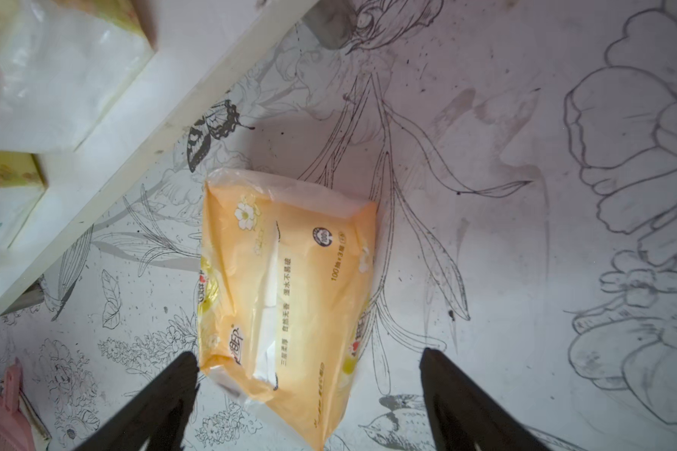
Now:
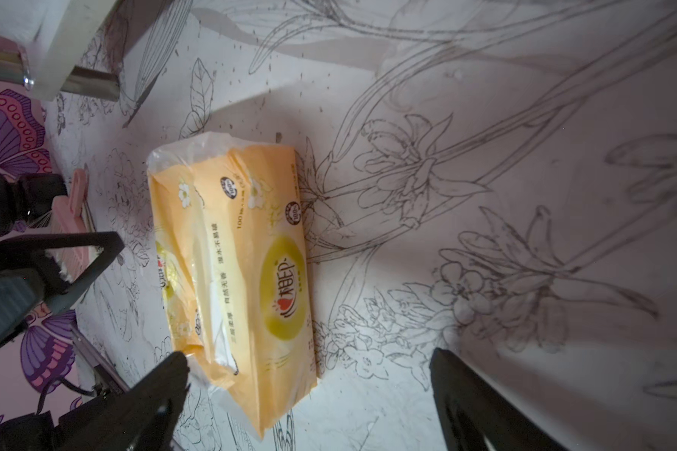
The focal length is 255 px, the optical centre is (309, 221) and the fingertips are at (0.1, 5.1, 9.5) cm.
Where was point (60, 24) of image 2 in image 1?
[3, 294]
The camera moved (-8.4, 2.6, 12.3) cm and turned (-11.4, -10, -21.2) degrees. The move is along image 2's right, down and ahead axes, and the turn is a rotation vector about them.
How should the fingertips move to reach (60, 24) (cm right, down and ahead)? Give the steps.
Same point in image 1: (3, 294)
Lens distortion: small, but non-square pixels can throw off triangulation
Estimated depth ≈ 15.1 cm
Right of the camera ≈ -14.8 cm
Down from the camera ≈ -10.9 cm
From the fingertips = (right, down, depth) - fingertips = (-14.8, -10.9, 15.1) - (0.1, 5.1, 9.5) = (-14.9, -16.0, 5.6) cm
Would closing now pinch that exact spot? no
